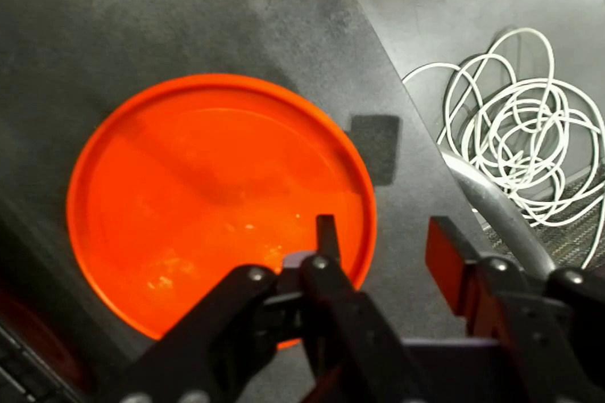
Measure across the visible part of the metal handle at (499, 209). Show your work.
Physical size ≈ 2.4 cm
Edges: (486, 221), (511, 201)
Size in the image = √((511 - 486)² + (221 - 201)²) = 32 px
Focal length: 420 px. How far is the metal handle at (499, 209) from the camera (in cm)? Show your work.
Distance from the camera = focal length · physical size / size in the image = 420 · 2.4 / 32 = 31.5 cm
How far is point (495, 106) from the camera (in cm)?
106.6
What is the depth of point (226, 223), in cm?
22.1
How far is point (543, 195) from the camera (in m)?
1.177
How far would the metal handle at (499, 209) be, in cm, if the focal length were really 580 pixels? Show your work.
Distance from the camera = focal length · physical size / size in the image = 580 · 2.4 / 32 = 43.5 cm
